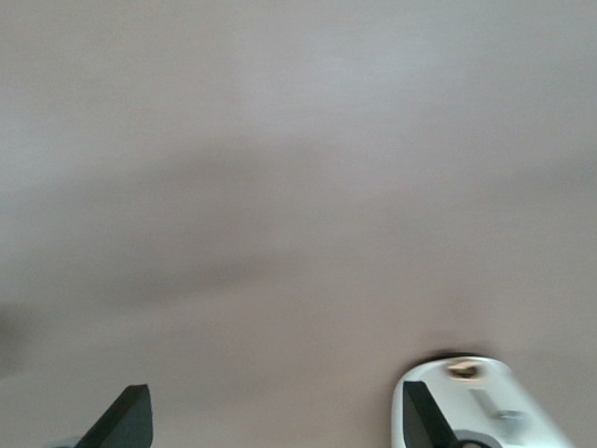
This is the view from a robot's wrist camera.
So how far away from us is the point at 170,84 in this picture (inches)? Return JSON.
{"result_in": 16.5}
Distance of the point at 173,224 from the lens (inches)? Return JSON.
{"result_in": 17.9}
Estimate the distance from the camera to the point at 287,149. Give it in inches. Return JSON.
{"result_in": 17.3}
Checking: how far is the point at 214,153 from my camera right now (inches)? Return JSON.
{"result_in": 17.3}
Estimate how far from the lens the point at 248,84 is. Give it in inches. Return JSON.
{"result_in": 16.6}
how far is it the point at 84,46 to the point at 248,84
Give it in inches. Return JSON.
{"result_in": 6.2}
What's the depth to the point at 84,46 (inches)? Return JSON.
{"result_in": 16.1}
